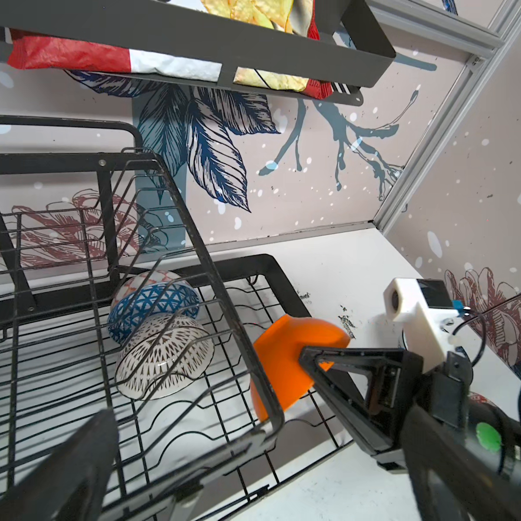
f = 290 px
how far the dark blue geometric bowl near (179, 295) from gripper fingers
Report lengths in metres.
0.285 metres.
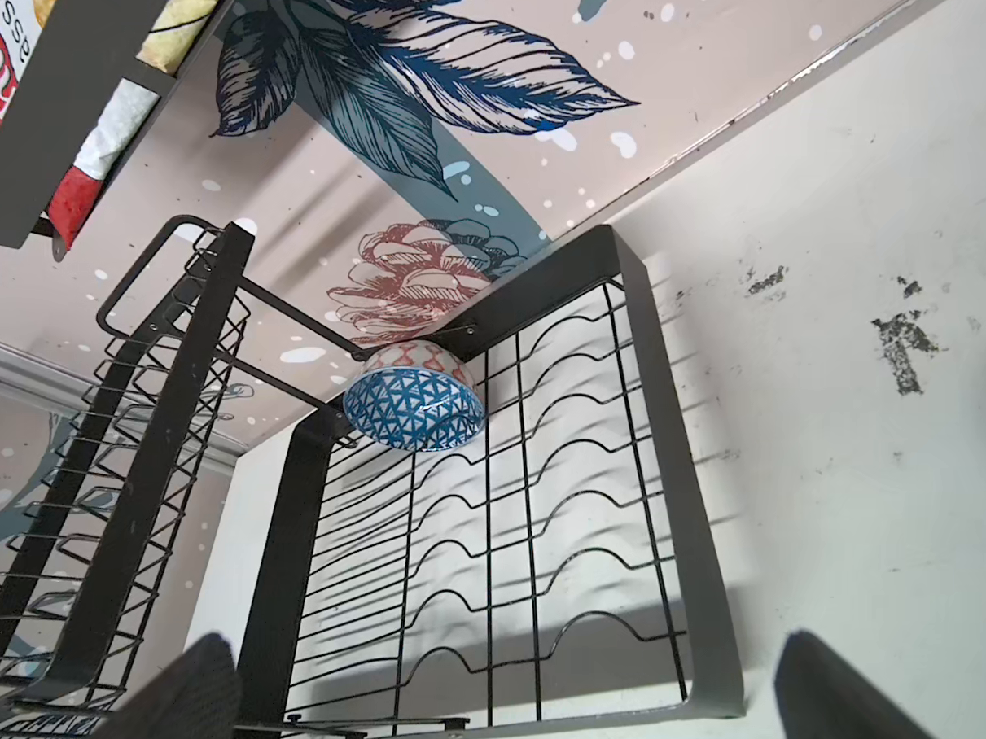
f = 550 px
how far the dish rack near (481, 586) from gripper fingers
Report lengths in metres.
0.314 metres.
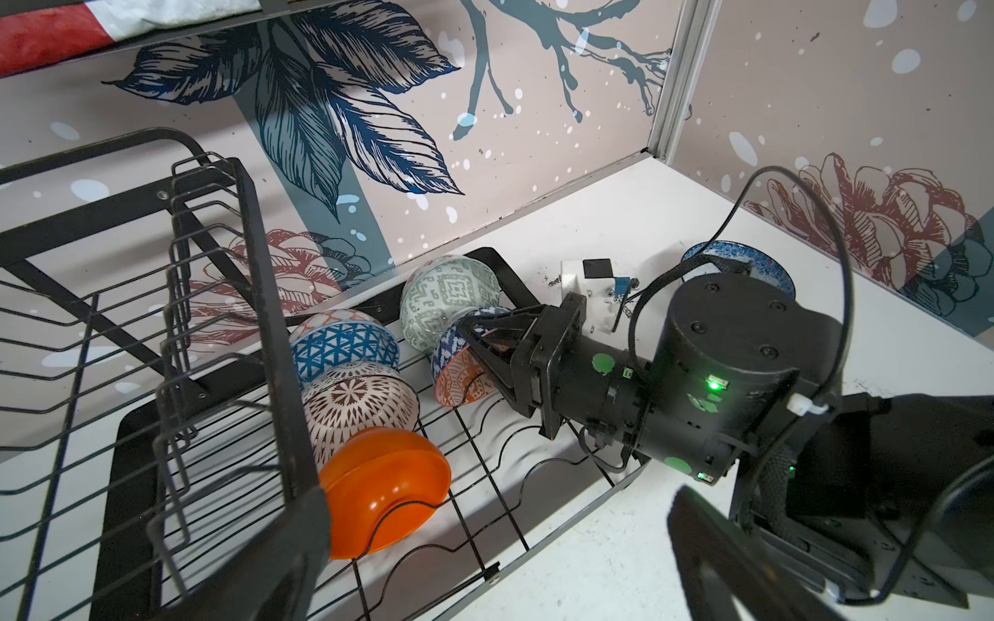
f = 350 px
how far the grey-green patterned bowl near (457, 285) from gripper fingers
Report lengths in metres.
0.315 metres.
